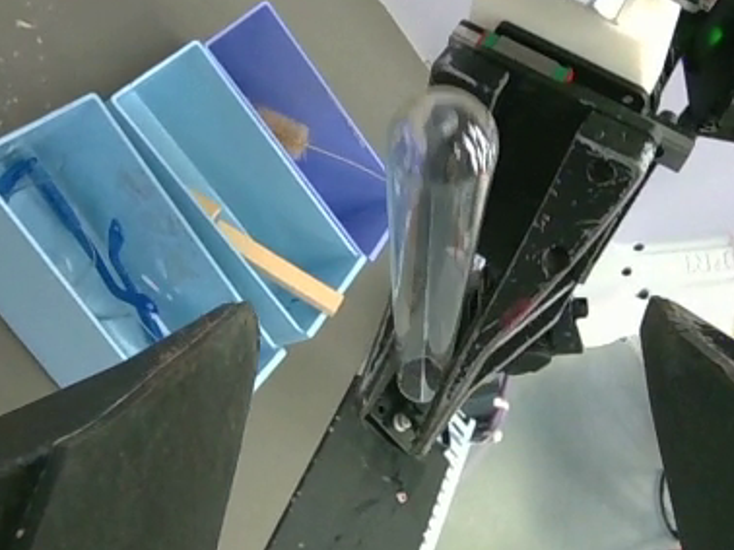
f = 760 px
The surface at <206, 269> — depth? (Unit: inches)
16 inches
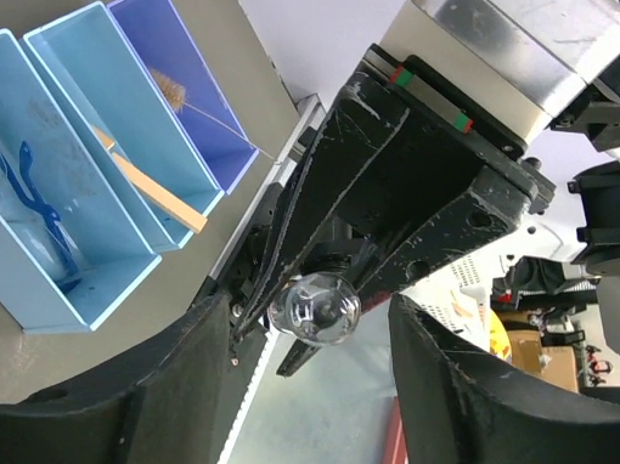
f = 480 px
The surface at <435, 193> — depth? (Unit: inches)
7 inches
